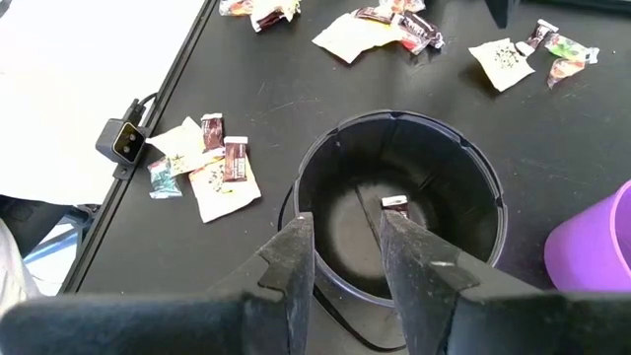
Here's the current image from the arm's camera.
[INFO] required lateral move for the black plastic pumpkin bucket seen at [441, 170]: Right.
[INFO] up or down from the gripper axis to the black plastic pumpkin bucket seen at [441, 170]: Down.
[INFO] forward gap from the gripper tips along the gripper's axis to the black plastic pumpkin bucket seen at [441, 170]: 230mm.
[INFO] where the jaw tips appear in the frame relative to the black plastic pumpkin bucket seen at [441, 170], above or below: Below.
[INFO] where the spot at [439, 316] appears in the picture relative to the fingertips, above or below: Below.
